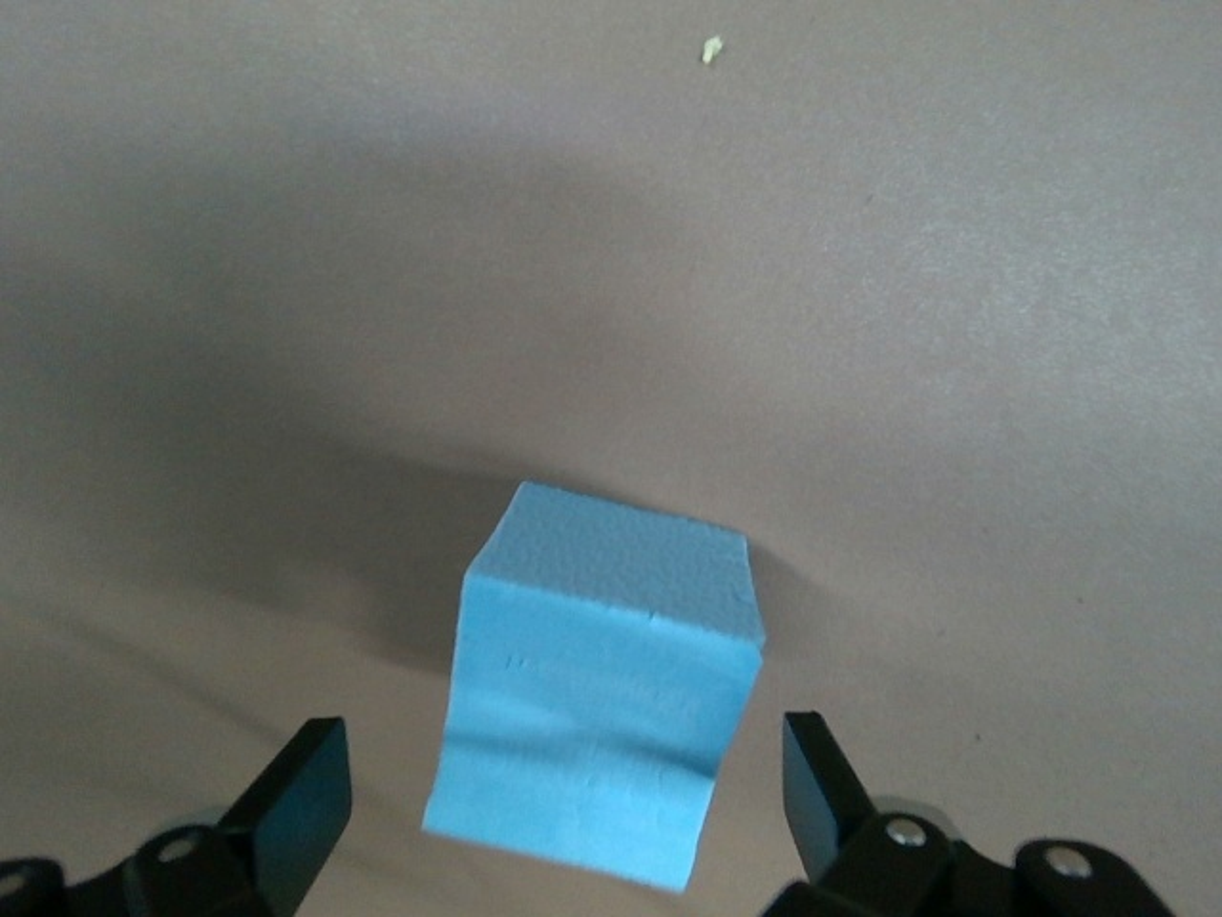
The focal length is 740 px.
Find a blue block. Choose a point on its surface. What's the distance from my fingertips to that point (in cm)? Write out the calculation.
Where the fingertips would meet: pixel (567, 730), depth ≈ 16.4 cm
Blue block: pixel (608, 648), depth ≈ 13.5 cm
Forward = object depth - fingertip depth = 13.5 - 16.4 = -2.9 cm
Right of the fingertips ≈ 0.9 cm
Down from the fingertips ≈ -2.6 cm
Straight-line distance = sqrt(forward^2 + right^2 + down^2) = sqrt((-2.9)^2 + 0.9^2 + (-2.6)^2) = 4.0 cm
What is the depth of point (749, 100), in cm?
16.0
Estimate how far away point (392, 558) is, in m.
0.199
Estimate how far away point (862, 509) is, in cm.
18.4
